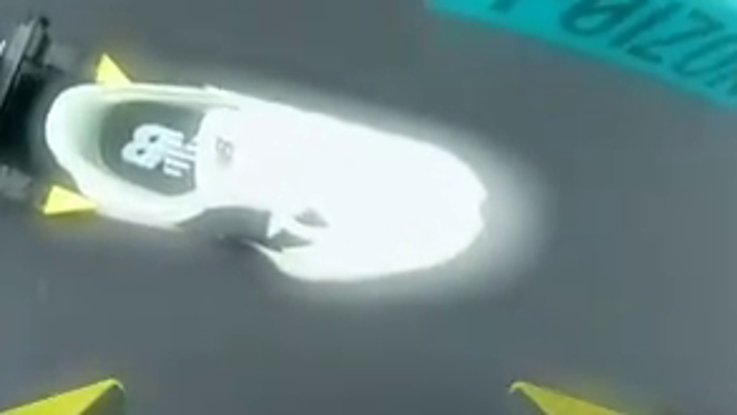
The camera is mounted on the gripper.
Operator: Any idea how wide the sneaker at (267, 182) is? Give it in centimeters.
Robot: The sneaker at (267, 182): about 8.9 cm.
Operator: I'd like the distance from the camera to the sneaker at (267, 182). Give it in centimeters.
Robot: The depth is 31.1 cm.
